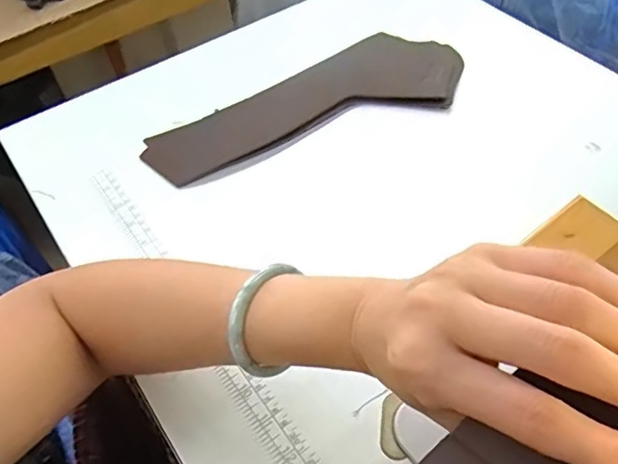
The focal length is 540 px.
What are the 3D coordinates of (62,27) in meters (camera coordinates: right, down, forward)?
(-0.284, -0.235, 0.626)

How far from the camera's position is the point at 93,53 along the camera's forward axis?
0.682 metres

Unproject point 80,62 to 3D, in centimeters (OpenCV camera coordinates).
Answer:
(-28.7, -21.2, 68.5)

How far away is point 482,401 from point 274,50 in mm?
596

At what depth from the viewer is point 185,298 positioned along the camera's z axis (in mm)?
313

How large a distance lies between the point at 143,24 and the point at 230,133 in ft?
0.936

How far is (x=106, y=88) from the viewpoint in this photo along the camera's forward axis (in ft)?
1.906

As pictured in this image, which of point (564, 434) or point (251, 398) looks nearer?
point (564, 434)

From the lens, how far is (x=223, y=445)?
0.346 meters

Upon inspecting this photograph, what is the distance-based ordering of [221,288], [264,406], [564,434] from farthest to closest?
[264,406], [221,288], [564,434]

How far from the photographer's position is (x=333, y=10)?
684mm

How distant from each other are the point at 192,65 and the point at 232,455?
1.475 feet

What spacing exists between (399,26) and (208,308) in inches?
21.60

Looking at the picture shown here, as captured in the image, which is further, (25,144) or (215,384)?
(25,144)

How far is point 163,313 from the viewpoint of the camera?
12.30 inches

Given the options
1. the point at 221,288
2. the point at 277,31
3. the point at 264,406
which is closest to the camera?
the point at 221,288

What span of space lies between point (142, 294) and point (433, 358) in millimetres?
189

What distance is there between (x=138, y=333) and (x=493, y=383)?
0.696 feet

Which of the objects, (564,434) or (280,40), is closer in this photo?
(564,434)

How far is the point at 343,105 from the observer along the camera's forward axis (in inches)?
20.52

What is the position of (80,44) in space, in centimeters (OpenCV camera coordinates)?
(-27.5, -22.5, 65.5)

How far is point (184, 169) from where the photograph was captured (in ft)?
1.590

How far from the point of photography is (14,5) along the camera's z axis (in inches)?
24.78
